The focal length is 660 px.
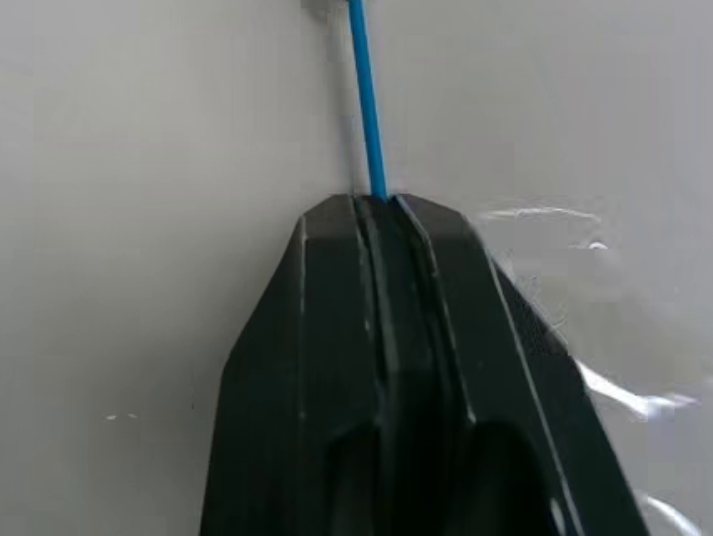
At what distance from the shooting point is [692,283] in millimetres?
101

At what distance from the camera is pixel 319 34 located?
0.10 metres

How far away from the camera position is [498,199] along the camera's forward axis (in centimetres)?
10.0

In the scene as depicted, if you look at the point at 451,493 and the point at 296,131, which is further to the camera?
the point at 296,131

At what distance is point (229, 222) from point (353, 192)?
0.061 feet

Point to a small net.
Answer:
(366,91)

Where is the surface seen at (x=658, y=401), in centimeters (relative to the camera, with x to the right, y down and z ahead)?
(4.5, 2.0, 9.8)

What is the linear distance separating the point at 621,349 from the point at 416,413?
0.164 feet

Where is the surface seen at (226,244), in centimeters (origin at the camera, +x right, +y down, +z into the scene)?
(-1.9, -0.4, 9.4)

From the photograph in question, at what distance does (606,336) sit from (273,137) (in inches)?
2.31

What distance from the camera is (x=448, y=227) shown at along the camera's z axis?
75 millimetres

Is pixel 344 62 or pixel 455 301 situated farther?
pixel 344 62

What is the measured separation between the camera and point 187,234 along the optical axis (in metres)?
0.09

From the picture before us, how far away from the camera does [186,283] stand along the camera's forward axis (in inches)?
3.62

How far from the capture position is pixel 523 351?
6.3 centimetres

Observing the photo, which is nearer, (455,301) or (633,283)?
(455,301)

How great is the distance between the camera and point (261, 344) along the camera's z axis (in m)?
0.06
